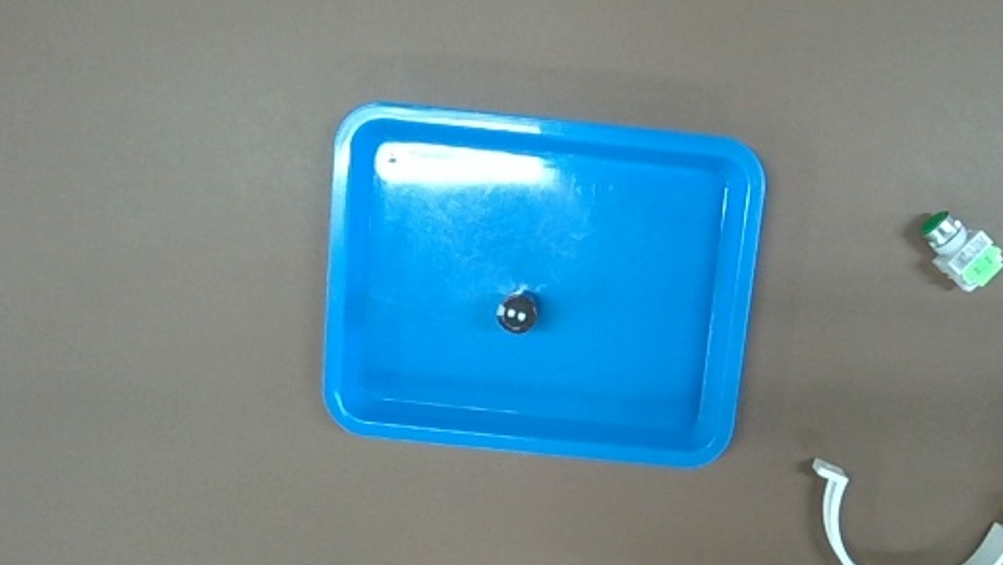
I'd like to know the width of the blue tray. Use centimeters.
Answer: 33.3 cm.
Checking: how far is the blue tray at (737, 304) from the capacitor at (516, 316), in centimeters?
Answer: 17.3 cm.
